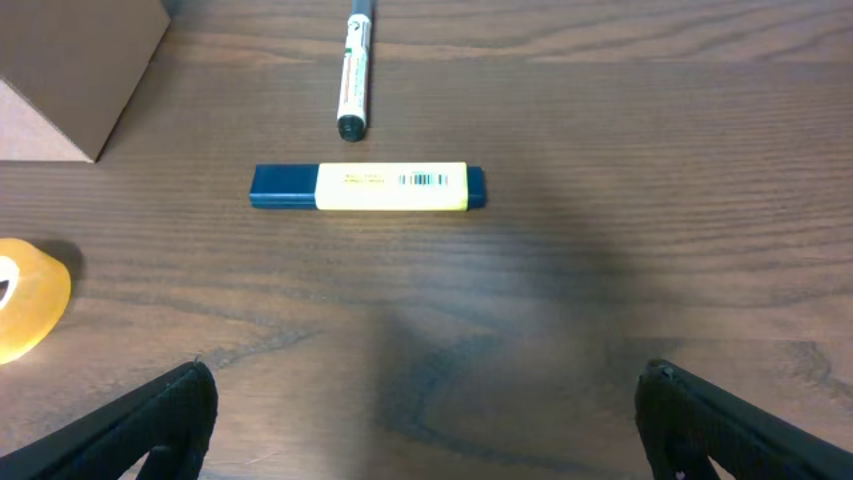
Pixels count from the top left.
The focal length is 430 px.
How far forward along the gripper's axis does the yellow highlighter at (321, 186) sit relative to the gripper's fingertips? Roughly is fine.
About 13 cm along the axis.
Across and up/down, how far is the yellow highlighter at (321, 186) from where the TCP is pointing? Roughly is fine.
Needs 5 cm to the left and 1 cm up to point at the yellow highlighter at (321, 186).
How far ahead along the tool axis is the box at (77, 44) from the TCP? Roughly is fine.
About 18 cm along the axis.
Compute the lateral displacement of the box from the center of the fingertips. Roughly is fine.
Around 19 cm to the left.
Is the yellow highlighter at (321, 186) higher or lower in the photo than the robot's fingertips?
In the photo, the yellow highlighter at (321, 186) appears higher than the robot's fingertips.
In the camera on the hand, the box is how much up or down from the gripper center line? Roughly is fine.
A correction of 7 cm up.
